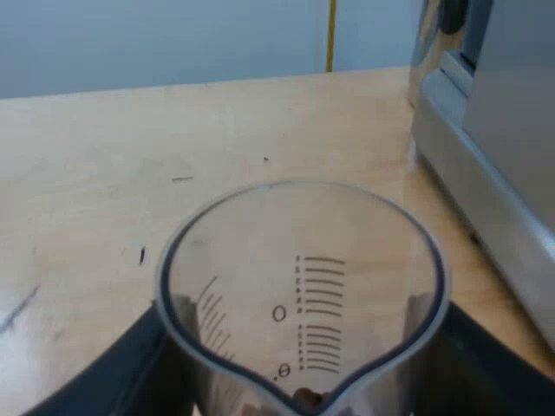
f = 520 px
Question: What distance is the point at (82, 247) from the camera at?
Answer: 11.1 in.

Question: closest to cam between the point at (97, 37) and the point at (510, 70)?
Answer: The point at (510, 70).

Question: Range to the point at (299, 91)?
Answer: 16.6 in.

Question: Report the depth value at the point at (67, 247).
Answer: 11.2 in.

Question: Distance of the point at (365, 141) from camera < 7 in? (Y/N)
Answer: N.

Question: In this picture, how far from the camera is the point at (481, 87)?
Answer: 9.5 in.

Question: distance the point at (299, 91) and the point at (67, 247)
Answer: 8.7 in.

